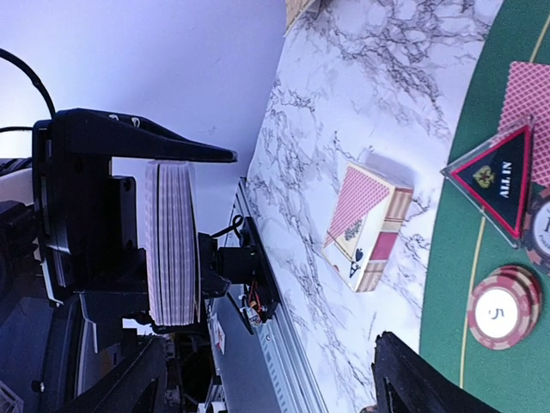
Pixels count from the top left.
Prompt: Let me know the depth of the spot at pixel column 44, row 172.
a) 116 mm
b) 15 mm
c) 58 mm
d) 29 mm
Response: a) 116 mm

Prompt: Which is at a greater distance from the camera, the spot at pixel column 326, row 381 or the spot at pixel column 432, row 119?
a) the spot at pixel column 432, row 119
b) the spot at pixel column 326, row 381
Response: b) the spot at pixel column 326, row 381

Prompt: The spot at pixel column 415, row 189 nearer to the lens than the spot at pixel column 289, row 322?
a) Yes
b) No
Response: a) Yes

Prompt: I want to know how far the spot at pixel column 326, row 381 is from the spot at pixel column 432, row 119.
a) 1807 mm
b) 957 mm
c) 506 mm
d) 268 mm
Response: d) 268 mm

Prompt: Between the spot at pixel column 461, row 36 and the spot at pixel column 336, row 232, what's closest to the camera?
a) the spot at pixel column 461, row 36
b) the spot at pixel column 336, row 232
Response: a) the spot at pixel column 461, row 36

